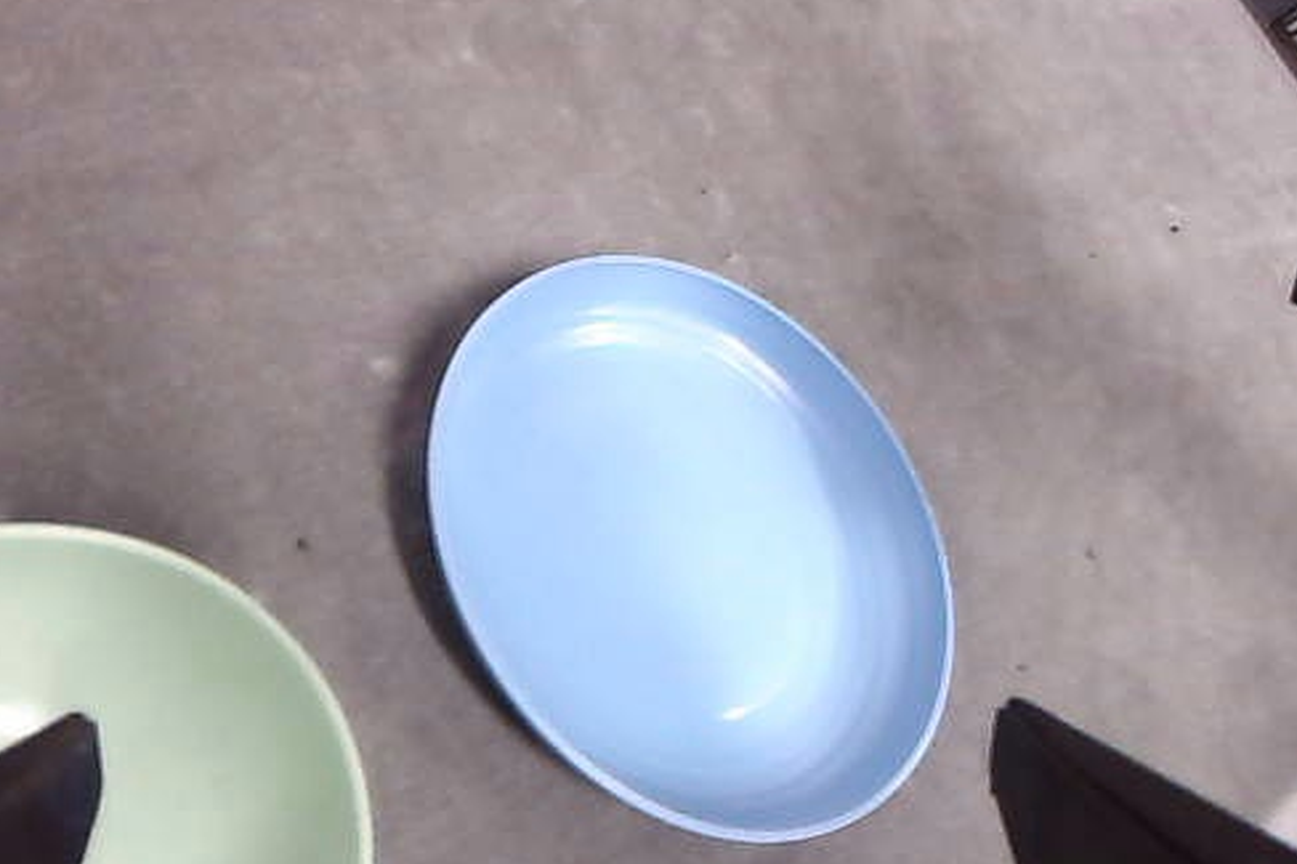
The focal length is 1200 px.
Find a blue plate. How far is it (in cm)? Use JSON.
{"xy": [681, 517], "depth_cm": 40.8}
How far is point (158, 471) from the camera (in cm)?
33.7
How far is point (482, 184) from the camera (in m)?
0.442
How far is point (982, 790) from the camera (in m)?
0.432
